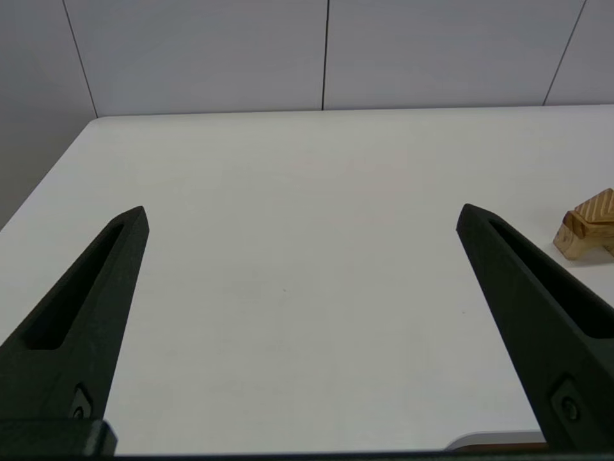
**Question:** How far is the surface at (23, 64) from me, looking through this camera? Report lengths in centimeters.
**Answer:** 63.5

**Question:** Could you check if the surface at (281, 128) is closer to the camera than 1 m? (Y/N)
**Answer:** Y

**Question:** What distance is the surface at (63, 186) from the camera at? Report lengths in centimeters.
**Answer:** 51.9

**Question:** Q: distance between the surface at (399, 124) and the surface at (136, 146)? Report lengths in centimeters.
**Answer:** 41.9

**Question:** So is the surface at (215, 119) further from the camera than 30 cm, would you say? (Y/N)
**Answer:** Y

